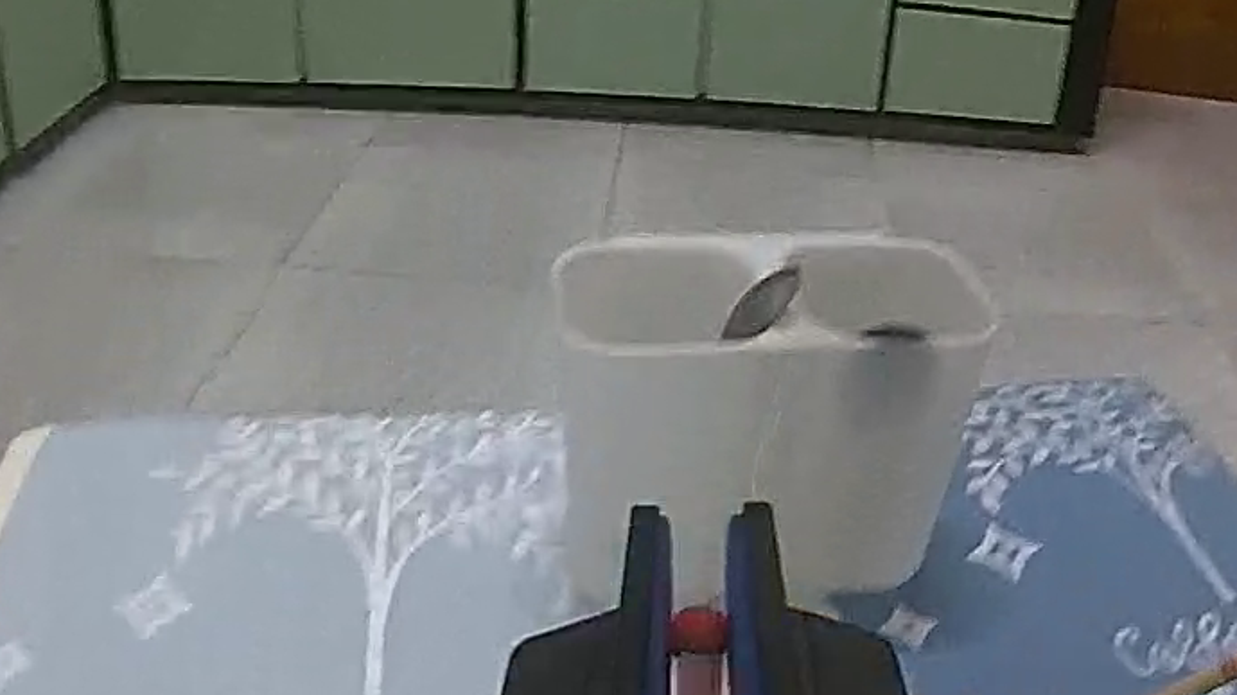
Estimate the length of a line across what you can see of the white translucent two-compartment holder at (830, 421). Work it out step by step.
True span: about 13.9 cm
Edge pixels: (566, 423), (966, 413)
Apparent span = sqrt((966 - 566)^2 + (423 - 413)^2) = 400 px
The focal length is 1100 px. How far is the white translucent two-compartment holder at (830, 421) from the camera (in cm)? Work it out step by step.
Depth = focal length * true span / apparent span = 1100 * 13.9 / 400 = 38.2 cm
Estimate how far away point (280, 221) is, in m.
1.754
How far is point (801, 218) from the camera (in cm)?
189.5
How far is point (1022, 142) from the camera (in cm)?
225.2
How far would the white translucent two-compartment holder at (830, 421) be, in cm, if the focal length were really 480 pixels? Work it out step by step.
Depth = focal length * true span / apparent span = 480 * 13.9 / 400 = 16.7 cm
